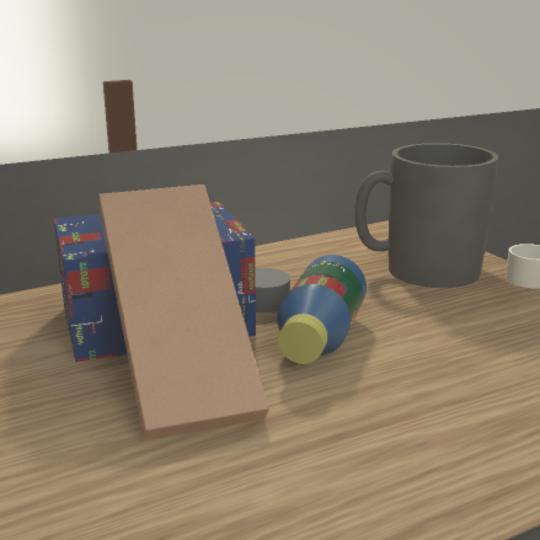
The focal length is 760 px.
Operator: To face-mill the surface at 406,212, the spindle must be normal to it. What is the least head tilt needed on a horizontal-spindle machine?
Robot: 1 degree
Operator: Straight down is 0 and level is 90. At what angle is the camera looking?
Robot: 68 degrees
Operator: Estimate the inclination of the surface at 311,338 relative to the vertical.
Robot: 1 degree
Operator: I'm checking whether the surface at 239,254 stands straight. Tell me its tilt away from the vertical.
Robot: 0 degrees
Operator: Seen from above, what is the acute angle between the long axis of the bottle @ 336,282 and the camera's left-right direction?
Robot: 73 degrees
